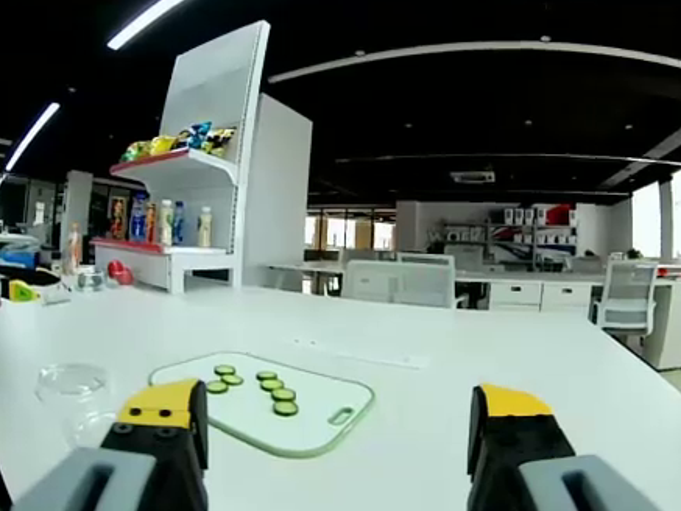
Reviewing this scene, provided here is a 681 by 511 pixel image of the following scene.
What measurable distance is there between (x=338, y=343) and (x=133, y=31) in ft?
9.467

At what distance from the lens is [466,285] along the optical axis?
8.130 feet

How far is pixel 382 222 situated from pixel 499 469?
227.06 inches

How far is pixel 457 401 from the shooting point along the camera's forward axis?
1.309 feet

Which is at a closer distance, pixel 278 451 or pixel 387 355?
pixel 278 451

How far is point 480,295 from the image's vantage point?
2515 mm

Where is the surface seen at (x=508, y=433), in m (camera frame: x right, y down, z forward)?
(0.046, 0.050, 0.072)

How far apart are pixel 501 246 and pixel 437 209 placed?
137.2 centimetres

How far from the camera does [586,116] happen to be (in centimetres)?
296.5

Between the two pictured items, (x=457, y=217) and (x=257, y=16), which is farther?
(x=457, y=217)

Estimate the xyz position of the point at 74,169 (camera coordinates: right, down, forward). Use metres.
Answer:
(-5.622, -1.681, 5.042)

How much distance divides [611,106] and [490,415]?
438.2cm

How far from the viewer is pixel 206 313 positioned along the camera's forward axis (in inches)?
32.82

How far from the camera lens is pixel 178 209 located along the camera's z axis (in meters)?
1.417

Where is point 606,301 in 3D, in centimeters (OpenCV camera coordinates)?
(194.2, 38.3, 180.9)

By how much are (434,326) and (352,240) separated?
477.2cm

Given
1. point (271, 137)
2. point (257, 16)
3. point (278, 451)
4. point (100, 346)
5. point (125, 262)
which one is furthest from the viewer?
point (271, 137)

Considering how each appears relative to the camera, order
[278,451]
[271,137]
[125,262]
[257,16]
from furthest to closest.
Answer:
[271,137]
[257,16]
[125,262]
[278,451]

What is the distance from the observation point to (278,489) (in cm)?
22.2

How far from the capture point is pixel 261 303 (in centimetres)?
106.2

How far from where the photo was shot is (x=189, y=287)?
1.258 metres

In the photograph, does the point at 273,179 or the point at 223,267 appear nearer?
the point at 223,267

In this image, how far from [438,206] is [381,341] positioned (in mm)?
5468
